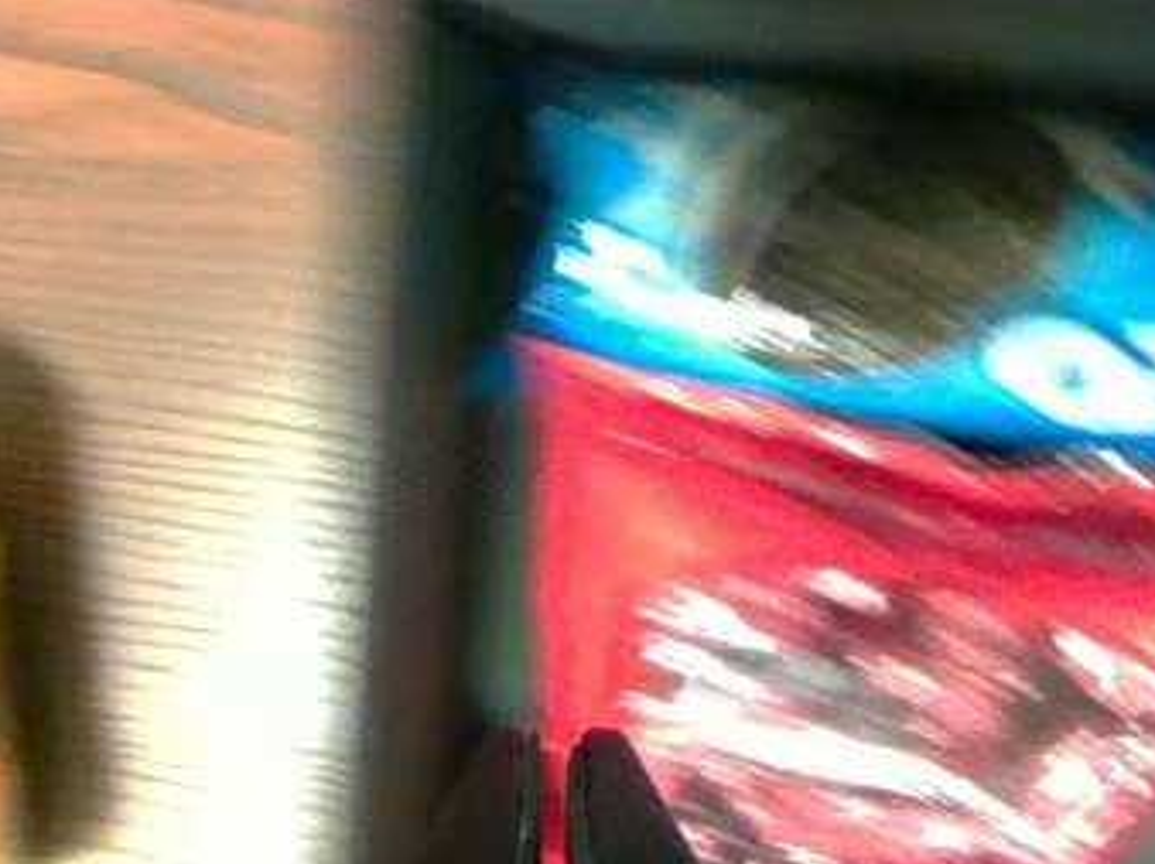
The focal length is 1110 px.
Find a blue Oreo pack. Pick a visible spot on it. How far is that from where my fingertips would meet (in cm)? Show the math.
Where the fingertips would meet: pixel (535, 787), depth ≈ 9.5 cm
Blue Oreo pack: pixel (982, 274), depth ≈ 13.0 cm
Ahead = object depth − fingertip depth = 13.0 − 9.5 = 3.5 cm
Right of the fingertips ≈ 5.2 cm
Down from the fingertips ≈ -4.8 cm
Straight-line distance = √(ahead² + right² + down²) = √(3.5² + 5.2² + (-4.8)²) = 7.9 cm
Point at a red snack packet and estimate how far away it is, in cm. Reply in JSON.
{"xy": [927, 653], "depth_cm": 14.9}
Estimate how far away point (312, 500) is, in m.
0.200
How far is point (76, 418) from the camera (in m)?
0.206
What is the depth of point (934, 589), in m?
0.146
